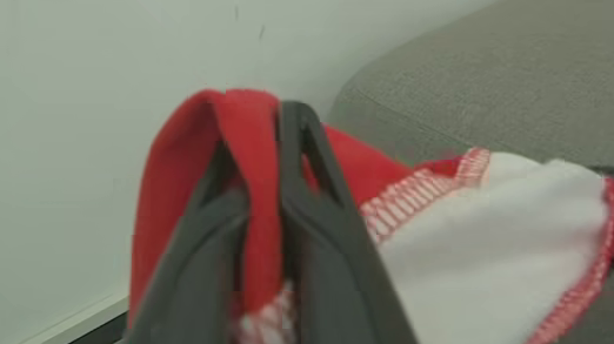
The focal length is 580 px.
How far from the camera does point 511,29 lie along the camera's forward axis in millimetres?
705

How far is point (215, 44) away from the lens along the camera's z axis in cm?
66.4

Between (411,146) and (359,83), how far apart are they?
0.380ft

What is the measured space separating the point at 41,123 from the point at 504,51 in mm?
513

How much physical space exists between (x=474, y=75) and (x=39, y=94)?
0.45 meters

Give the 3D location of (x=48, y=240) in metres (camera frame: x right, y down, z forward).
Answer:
(-0.288, 0.077, 0.629)

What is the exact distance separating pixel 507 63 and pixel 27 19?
49.8 centimetres

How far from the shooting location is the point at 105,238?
68.0 cm

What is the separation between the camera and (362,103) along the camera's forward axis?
0.62 metres

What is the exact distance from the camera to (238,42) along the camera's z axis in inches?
26.94

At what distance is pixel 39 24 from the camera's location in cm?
52.1

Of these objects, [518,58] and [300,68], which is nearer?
[518,58]

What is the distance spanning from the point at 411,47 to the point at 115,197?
1.317ft

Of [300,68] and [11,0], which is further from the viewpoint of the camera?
[300,68]

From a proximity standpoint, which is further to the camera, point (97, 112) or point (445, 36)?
point (445, 36)

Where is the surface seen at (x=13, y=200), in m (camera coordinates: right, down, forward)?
(-0.307, 0.031, 0.582)

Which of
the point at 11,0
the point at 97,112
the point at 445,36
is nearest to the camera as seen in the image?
the point at 11,0

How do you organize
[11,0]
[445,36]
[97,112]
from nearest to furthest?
[11,0]
[97,112]
[445,36]

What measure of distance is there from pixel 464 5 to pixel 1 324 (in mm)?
819

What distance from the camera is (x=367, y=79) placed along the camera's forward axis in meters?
0.65

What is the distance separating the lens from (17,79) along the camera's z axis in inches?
20.89

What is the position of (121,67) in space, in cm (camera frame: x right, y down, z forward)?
(-20.0, -11.4, 59.8)

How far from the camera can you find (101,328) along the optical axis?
0.72m
